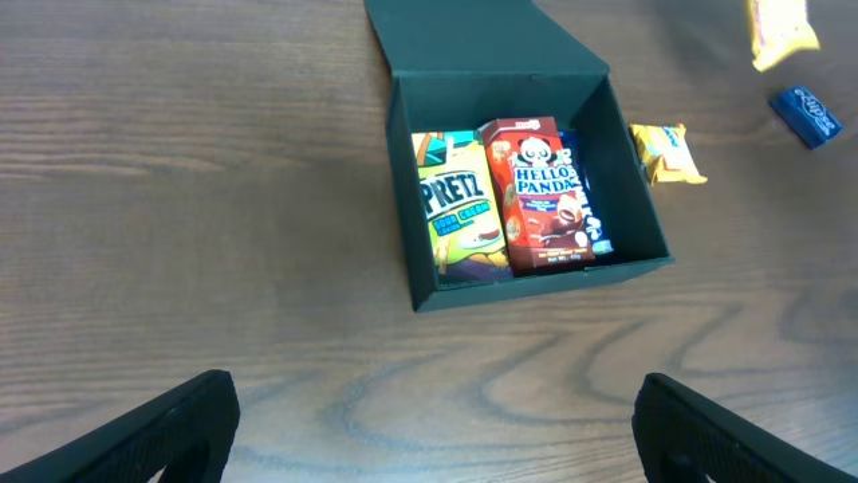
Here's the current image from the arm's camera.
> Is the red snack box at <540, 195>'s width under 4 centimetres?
nope
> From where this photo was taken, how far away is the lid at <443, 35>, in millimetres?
about 411 millimetres
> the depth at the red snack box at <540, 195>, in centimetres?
about 37.3 centimetres
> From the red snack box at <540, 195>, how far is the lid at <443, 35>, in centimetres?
about 18.0 centimetres
